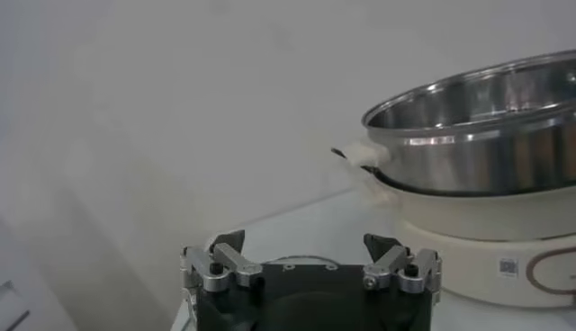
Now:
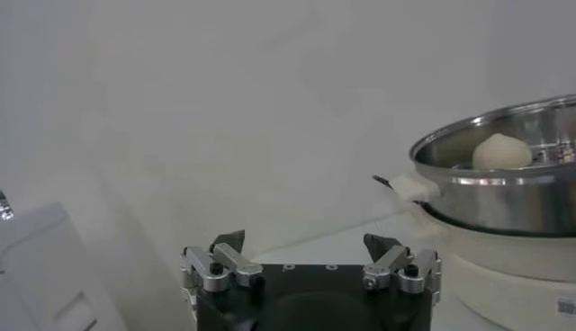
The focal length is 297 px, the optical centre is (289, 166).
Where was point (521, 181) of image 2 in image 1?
[470, 137]
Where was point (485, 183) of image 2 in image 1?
[435, 142]
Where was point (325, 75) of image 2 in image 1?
[280, 41]
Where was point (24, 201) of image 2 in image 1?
out of view
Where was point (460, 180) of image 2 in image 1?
[411, 141]
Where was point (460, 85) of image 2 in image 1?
[418, 55]
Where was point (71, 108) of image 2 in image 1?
out of view
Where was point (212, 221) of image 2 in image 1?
[163, 200]
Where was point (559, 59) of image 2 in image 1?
[511, 31]
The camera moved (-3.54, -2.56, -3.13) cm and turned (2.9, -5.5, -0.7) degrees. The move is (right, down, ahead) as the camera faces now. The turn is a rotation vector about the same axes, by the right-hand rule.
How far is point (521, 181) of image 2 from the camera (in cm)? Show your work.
In image 1: (470, 137)
Lens distortion: small
Corrected for the turn = (470, 137) rotated by (-2.9, 5.5, 0.7) degrees = (511, 153)
Shift in y = 153 - 181 = -28 px
Pixels from centre = 153 - 166 = -13 px
Depth = (focal length · move down - pixels from centre · move ahead) / shift = (297 · (-2.56) - (-13) · (-3.13)) / (-28) = (-760.32 - 40.69) / (-28) = -801.01 / (-28) = 28.6 cm
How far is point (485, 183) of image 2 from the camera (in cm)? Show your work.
In image 1: (435, 142)
Lens distortion: small
Corrected for the turn = (435, 142) rotated by (-2.9, 5.5, 0.7) degrees = (472, 158)
Shift in y = 158 - 183 = -25 px
Pixels from centre = 158 - 166 = -8 px
Depth = (focal length · move down - pixels from centre · move ahead) / shift = (297 · (-2.56) - (-8) · (-3.13)) / (-25) = (-760.32 - 25.04) / (-25) = -785.36 / (-25) = 31.4 cm
